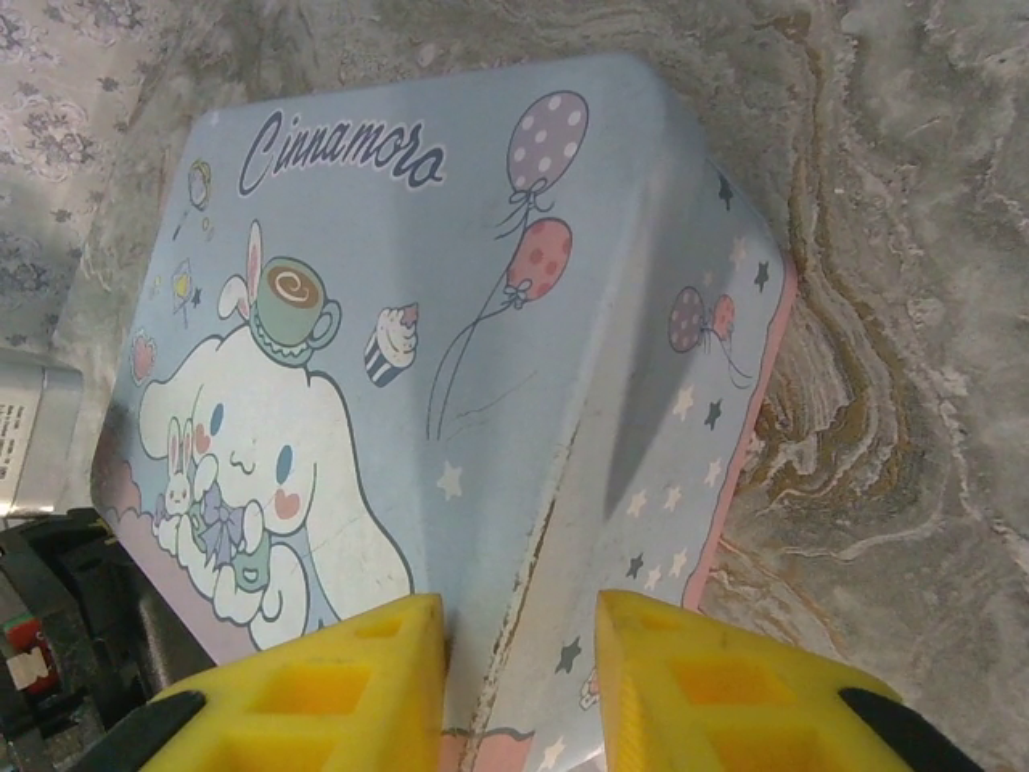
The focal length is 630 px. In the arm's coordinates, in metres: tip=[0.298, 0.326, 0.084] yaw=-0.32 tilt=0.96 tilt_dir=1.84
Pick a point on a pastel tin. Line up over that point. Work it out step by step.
Pastel tin: at (402, 322)
Where the gripper would land: (523, 624)
Error right in the picture: about -0.018 m
Error up in the picture: about 0.051 m
Picture right, in the arm's axes = (cos(yaw), sin(yaw)) = (cos(-0.32), sin(-0.32)) = (0.949, -0.315)
Picture up, in the arm's axes = (-sin(yaw), cos(yaw)) = (0.315, 0.949)
Move = error right * picture right + error up * picture up = -0.018 * (0.949, -0.315) + 0.051 * (0.315, 0.949) = (-0.001, 0.054) m
New position = tip + move = (0.298, 0.326) + (-0.001, 0.054) = (0.297, 0.380) m
Distance to move = sqrt((-0.001)^2 + 0.054^2) = 0.054 m
Lined up already (within 0.02 m)? 0.054 >= 0.02, so no
